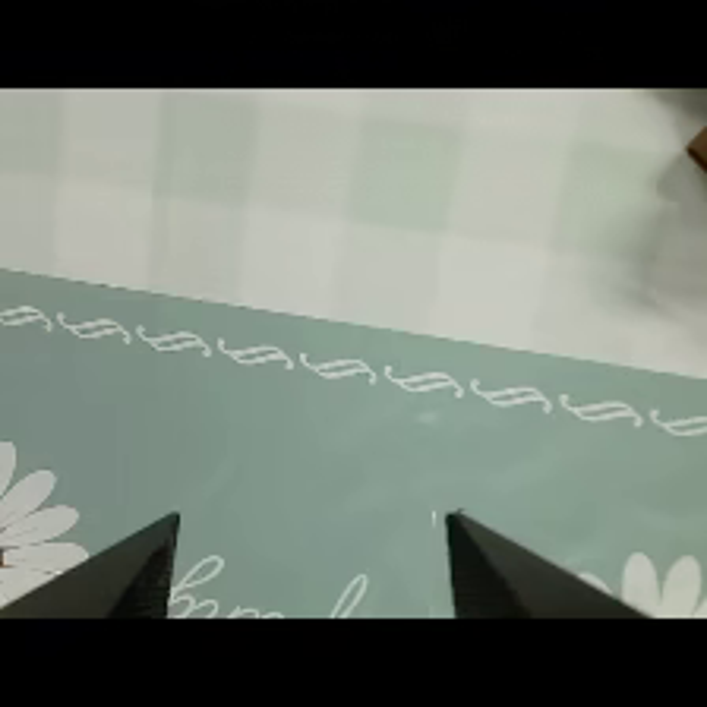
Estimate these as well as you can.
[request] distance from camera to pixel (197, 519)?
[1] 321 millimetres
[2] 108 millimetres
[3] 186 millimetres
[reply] [1] 321 millimetres
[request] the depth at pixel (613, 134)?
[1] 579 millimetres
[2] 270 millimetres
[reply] [2] 270 millimetres
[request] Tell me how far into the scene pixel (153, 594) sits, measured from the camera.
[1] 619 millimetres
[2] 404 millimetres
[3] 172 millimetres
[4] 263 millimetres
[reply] [3] 172 millimetres
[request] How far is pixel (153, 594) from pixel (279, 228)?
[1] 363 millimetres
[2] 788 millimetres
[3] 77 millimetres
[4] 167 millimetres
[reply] [4] 167 millimetres
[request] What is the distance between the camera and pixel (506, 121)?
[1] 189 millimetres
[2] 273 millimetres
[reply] [2] 273 millimetres
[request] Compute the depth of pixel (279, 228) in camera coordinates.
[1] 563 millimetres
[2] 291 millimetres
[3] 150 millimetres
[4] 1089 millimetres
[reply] [2] 291 millimetres
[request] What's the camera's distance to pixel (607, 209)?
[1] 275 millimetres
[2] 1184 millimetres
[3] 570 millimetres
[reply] [1] 275 millimetres
